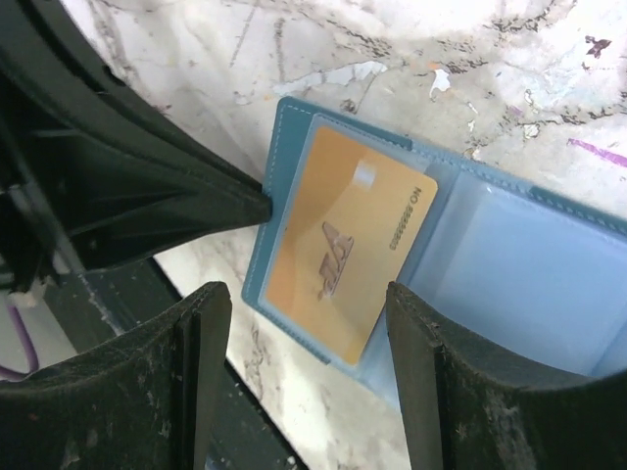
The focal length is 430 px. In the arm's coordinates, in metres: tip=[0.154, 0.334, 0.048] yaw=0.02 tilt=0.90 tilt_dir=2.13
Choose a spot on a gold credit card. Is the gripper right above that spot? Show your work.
Gold credit card: at (349, 259)
Where the gripper would land: (347, 275)
Offset right in the picture ~ 0.001 m
Offset up in the picture ~ 0.006 m
Picture right, in the arm's axes = (cos(yaw), sin(yaw)) = (cos(0.02), sin(0.02)) = (1.000, 0.020)
Picture up, in the arm's axes = (-sin(yaw), cos(yaw)) = (-0.020, 1.000)
Move = offset right * picture right + offset up * picture up = 0.001 * (1.000, 0.020) + 0.006 * (-0.020, 1.000) = (0.001, 0.006) m
New position = tip + move = (0.154, 0.334) + (0.001, 0.006) = (0.155, 0.340) m
Length of the move = sqrt(0.001**2 + 0.006**2) = 0.006 m
Lined up (within 0.02 m)? 0.006 < 0.02, so yes
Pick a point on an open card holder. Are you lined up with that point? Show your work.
Open card holder: at (539, 264)
Where the gripper would land: (347, 275)
Offset right in the picture ~ 0.069 m
Offset up in the picture ~ 0.011 m
Picture right, in the arm's axes = (cos(yaw), sin(yaw)) = (cos(0.02), sin(0.02)) = (1.000, 0.020)
Picture up, in the arm's axes = (-sin(yaw), cos(yaw)) = (-0.020, 1.000)
Move = offset right * picture right + offset up * picture up = 0.069 * (1.000, 0.020) + 0.011 * (-0.020, 1.000) = (0.069, 0.012) m
New position = tip + move = (0.154, 0.334) + (0.069, 0.012) = (0.223, 0.346) m
Length of the move = sqrt(0.069**2 + 0.012**2) = 0.070 m
Lined up (within 0.02 m)? 0.070 >= 0.02, so no
